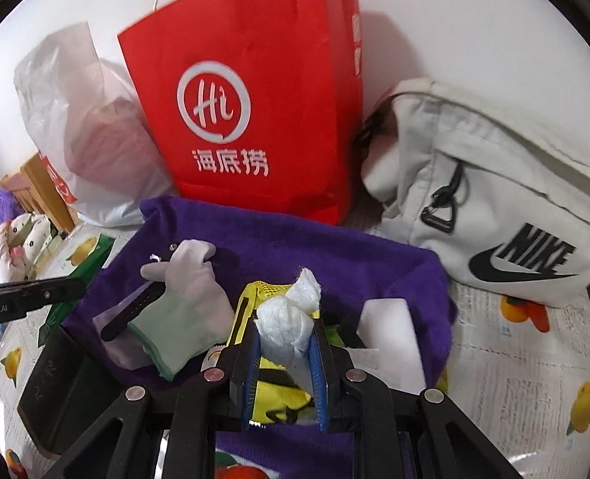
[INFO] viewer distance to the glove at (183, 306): 8.1 inches
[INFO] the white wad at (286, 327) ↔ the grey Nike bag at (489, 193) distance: 7.4 inches
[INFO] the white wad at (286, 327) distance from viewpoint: 4.0 inches
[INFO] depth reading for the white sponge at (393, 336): 5.5 inches
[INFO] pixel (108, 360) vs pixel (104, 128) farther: pixel (104, 128)
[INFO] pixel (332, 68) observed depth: 6.2 inches
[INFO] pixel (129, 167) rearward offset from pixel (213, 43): 4.9 inches
